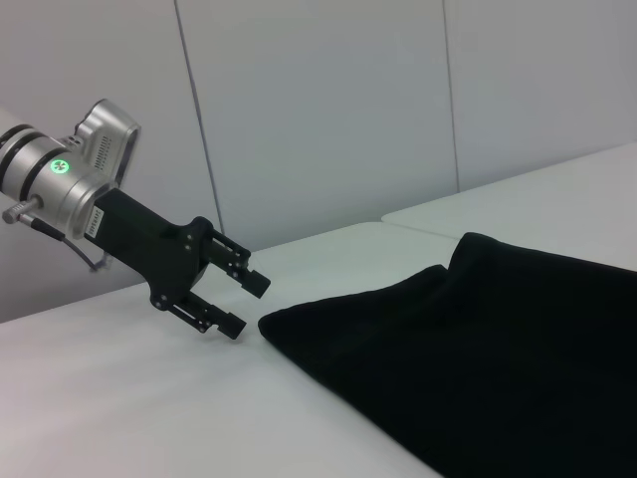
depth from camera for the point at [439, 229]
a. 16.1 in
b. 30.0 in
b
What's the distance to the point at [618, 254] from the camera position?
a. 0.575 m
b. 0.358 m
a
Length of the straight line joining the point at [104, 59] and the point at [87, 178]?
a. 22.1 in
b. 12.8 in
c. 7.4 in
b
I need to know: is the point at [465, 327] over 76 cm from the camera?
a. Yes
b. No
b
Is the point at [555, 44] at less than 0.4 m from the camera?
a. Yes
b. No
b
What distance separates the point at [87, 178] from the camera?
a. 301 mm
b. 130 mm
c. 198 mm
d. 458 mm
d
